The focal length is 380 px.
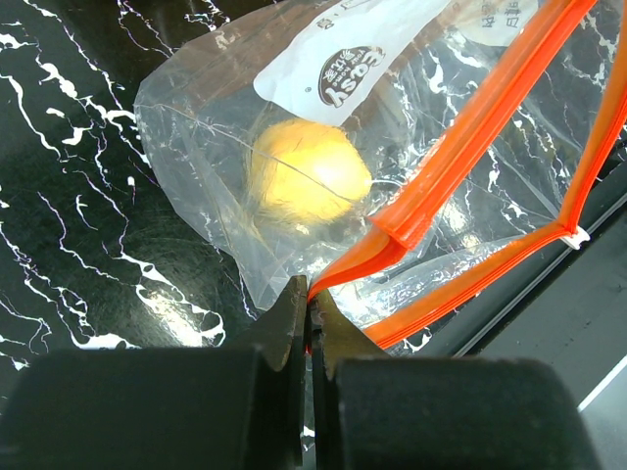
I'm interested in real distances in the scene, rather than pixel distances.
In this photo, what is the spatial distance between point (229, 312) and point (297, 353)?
8.96 inches

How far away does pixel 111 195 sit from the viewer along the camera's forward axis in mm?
277

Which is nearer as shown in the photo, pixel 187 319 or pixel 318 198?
pixel 318 198

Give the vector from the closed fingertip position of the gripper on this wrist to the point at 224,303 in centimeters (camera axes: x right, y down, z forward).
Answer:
(-6.9, 3.1, 15.0)

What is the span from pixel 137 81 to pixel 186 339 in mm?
196

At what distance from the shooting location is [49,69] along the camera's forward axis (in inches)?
10.44

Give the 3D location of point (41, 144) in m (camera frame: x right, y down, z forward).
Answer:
(-0.192, -0.066, 0.266)

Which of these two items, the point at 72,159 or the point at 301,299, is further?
the point at 72,159

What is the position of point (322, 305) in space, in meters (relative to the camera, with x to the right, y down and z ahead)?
(0.002, 0.020, 0.114)

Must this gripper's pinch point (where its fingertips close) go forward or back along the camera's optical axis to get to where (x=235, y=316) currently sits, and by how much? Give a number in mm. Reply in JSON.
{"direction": "forward", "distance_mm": 152}

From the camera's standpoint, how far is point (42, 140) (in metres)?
0.266

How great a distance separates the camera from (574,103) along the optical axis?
0.369 m

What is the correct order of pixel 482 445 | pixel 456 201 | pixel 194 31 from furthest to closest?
pixel 456 201
pixel 194 31
pixel 482 445

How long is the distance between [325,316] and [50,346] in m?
0.261

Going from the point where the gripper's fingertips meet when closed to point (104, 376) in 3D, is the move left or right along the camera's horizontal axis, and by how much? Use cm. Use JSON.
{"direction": "left", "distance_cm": 1.7}

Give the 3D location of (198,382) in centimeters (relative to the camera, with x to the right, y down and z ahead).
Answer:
(-1.0, 1.3, 3.3)

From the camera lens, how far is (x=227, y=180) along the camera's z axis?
27.9cm

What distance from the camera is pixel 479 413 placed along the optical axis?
0.032m

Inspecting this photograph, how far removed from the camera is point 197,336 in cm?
29.5

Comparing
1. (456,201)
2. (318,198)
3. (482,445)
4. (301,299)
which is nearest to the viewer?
(482,445)

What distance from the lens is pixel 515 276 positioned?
364mm

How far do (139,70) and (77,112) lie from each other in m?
0.053

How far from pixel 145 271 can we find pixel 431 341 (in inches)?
9.80

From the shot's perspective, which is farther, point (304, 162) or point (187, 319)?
point (187, 319)

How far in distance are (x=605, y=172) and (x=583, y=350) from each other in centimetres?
18.1

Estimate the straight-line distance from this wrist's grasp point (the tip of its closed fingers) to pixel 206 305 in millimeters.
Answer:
171

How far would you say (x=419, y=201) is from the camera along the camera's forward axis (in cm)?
10.0
